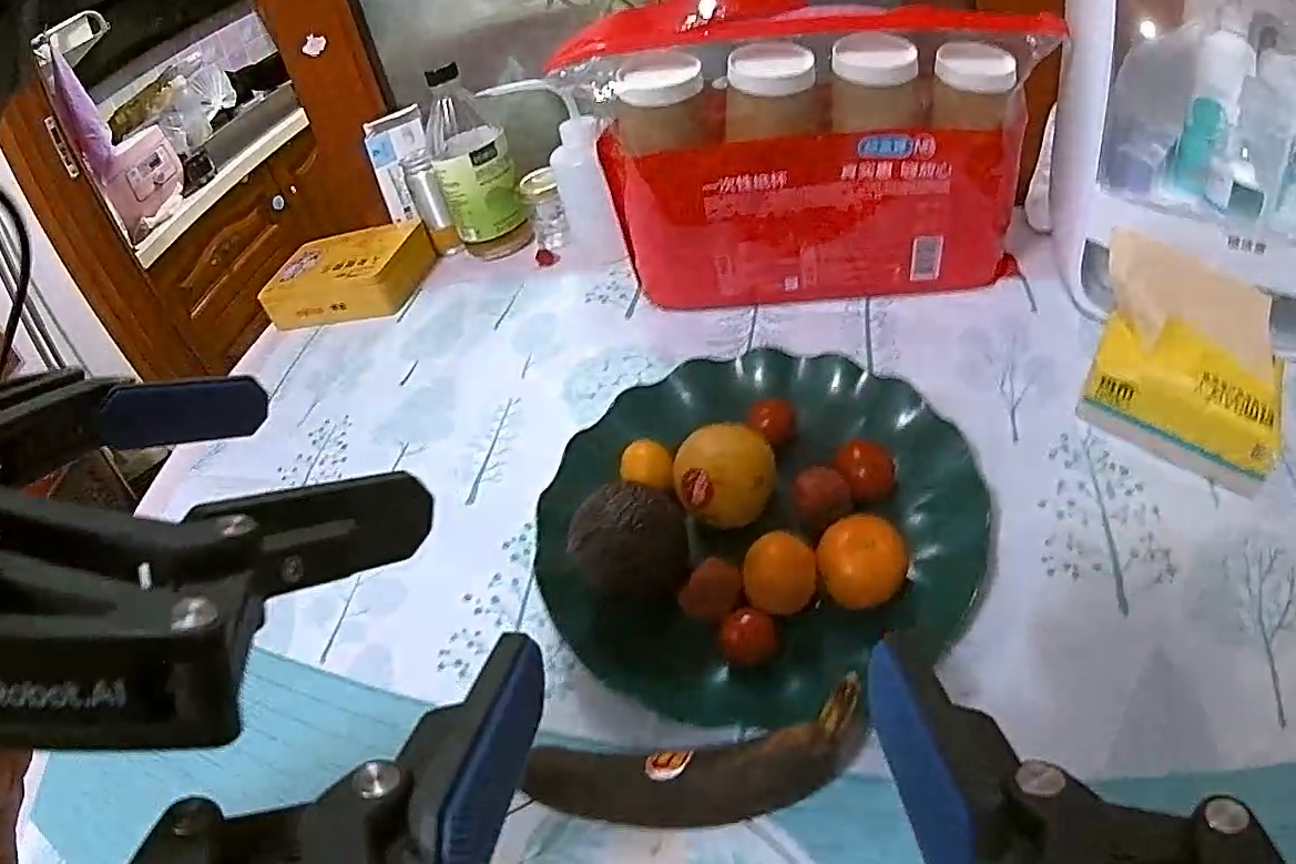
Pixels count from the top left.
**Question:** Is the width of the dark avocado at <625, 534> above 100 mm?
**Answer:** No

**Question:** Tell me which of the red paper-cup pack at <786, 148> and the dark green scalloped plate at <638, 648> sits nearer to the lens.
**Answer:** The dark green scalloped plate

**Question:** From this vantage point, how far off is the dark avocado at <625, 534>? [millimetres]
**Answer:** 311 mm

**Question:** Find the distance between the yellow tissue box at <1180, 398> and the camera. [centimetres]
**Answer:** 32 cm

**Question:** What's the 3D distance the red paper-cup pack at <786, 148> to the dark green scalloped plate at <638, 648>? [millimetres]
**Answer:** 302 mm

